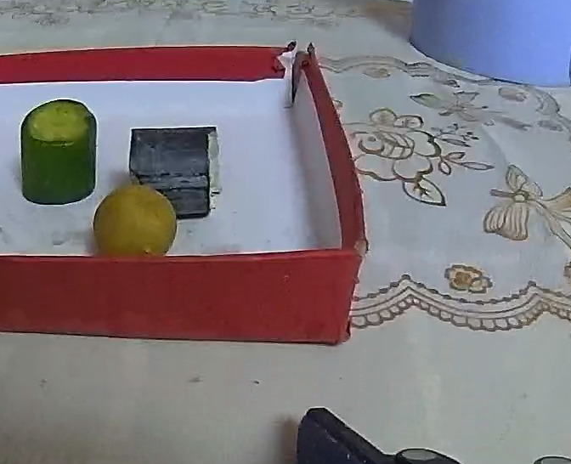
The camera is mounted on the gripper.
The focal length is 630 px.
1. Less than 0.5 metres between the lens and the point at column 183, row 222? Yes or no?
Yes
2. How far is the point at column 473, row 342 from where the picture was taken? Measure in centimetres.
That's 20.4 centimetres.
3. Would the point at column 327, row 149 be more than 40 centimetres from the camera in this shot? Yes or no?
No
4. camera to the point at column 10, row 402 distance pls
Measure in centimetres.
16.4 centimetres.
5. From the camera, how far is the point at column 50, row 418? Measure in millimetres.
The depth is 161 millimetres.
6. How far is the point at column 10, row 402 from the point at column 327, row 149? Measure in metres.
Just about 0.159 metres.
